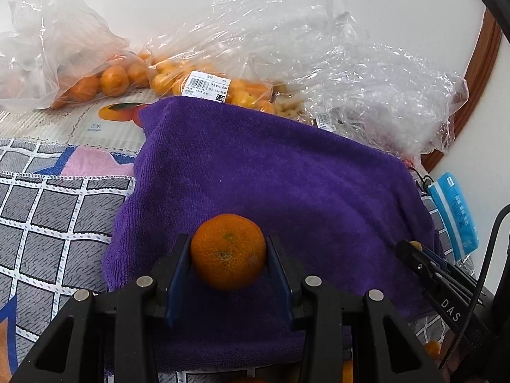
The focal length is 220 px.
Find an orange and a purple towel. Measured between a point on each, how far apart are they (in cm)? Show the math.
Orange: pixel (228, 251), depth ≈ 10.1 cm
Purple towel: pixel (266, 169), depth ≈ 20.6 cm
Offset in the image plane ≈ 5.9 cm
Depth offset = 20.6 − 10.1 = 10.5 cm
Straight-line distance = √(offset in the image plane² + depth offset²) = √(5.9² + 10.5²) = 12.0 cm
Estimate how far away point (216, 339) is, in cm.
10.2
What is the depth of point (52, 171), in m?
0.14
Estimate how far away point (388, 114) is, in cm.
22.3
